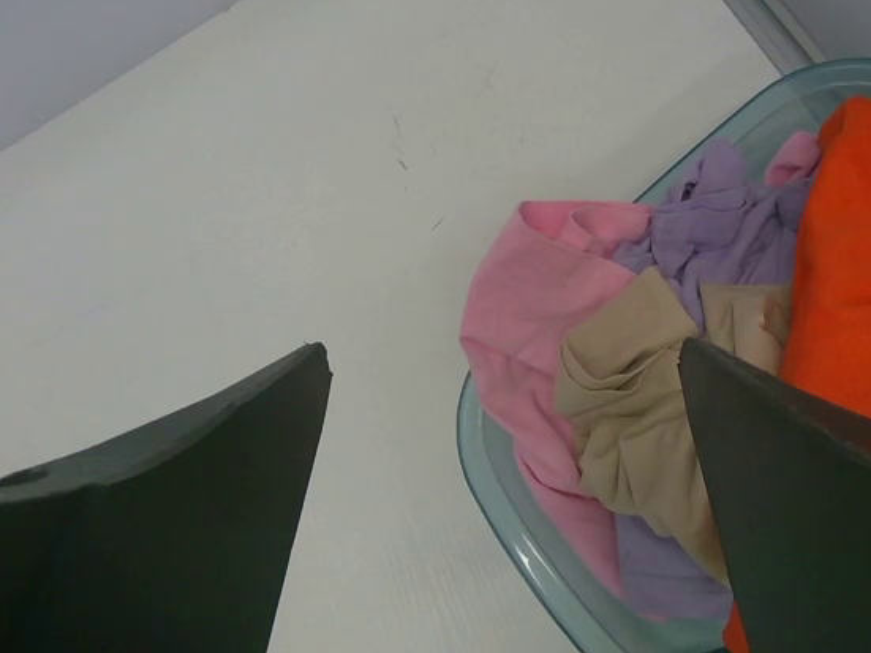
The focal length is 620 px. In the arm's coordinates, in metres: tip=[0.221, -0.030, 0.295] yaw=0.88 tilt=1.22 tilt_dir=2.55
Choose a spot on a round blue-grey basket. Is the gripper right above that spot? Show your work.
Round blue-grey basket: pixel (506, 520)
Going straight down, the gripper lands at: (610, 430)
Error right in the image ≈ -0.061 m
Error up in the image ≈ -0.048 m
Image right, in the arm's axes = (cos(yaw), sin(yaw)) = (cos(0.88), sin(0.88)) = (0.637, 0.771)
Image up, in the arm's axes = (-sin(yaw), cos(yaw)) = (-0.771, 0.637)
Move = error right × image right + error up × image up = -0.061 × (0.637, 0.771) + (-0.048) × (-0.771, 0.637) = (-0.002, -0.078) m
Target = tip + move = (0.221, -0.030) + (-0.002, -0.078) = (0.219, -0.108) m
Length of the move = √((-0.002)² + (-0.078)²) = 0.078 m
Lined up (within 0.02 m)? 0.078 ≥ 0.02, so no
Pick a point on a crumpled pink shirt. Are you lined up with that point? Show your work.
Crumpled pink shirt: pixel (530, 307)
Going straight down, the gripper lands at: (610, 430)
Error right in the image ≈ -0.036 m
Error up in the image ≈ 0.065 m
Image right, in the arm's axes = (cos(yaw), sin(yaw)) = (cos(0.88), sin(0.88)) = (0.637, 0.771)
Image up, in the arm's axes = (-sin(yaw), cos(yaw)) = (-0.771, 0.637)
Move = error right × image right + error up × image up = -0.036 × (0.637, 0.771) + 0.065 × (-0.771, 0.637) = (-0.073, 0.014) m
Target = tip + move = (0.221, -0.030) + (-0.073, 0.014) = (0.148, -0.016) m
Length of the move = √((-0.073)² + 0.014²) = 0.074 m
Lined up (within 0.02 m)? 0.074 ≥ 0.02, so no
